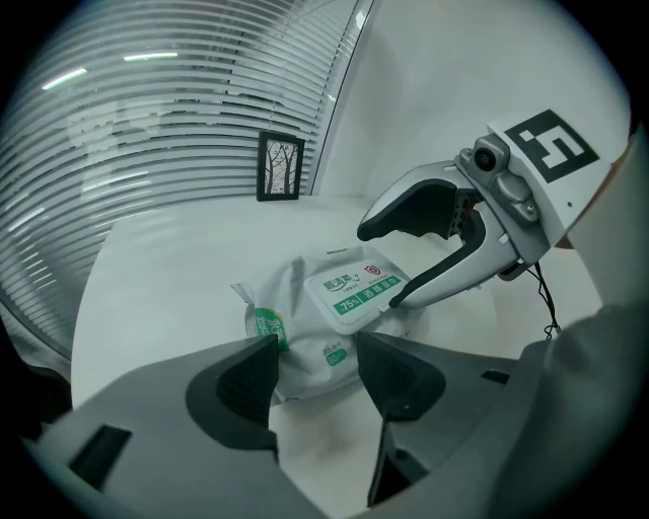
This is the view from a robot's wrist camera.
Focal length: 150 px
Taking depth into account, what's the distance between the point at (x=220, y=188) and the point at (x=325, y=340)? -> About 39.8 cm.
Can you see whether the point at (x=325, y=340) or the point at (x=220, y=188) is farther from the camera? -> The point at (x=220, y=188).
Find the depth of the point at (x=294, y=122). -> About 31.8 cm.
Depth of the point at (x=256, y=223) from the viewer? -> About 27.2 cm.
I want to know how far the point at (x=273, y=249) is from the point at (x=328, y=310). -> About 15.3 cm.
